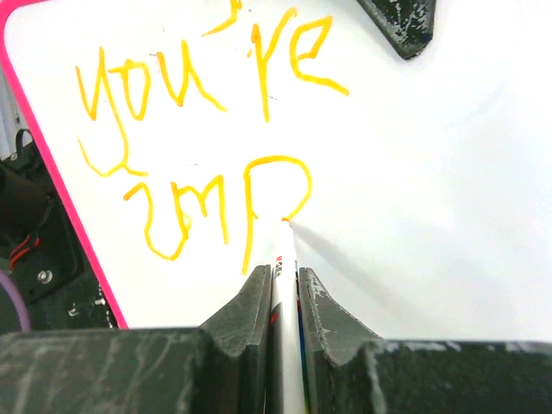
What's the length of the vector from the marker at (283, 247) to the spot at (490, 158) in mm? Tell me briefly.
About 92 mm.
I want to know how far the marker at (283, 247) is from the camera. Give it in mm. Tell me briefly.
Looks like 153 mm.
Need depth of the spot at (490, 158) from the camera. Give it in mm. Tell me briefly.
The depth is 149 mm.
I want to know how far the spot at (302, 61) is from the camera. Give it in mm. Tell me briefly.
The depth is 151 mm.
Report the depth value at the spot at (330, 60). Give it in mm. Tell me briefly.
The spot at (330, 60) sits about 149 mm away.
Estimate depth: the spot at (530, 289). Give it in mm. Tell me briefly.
Somewhere near 167 mm.
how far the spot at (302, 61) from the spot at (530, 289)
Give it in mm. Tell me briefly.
Close to 145 mm.
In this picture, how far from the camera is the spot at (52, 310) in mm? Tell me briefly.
About 374 mm from the camera.
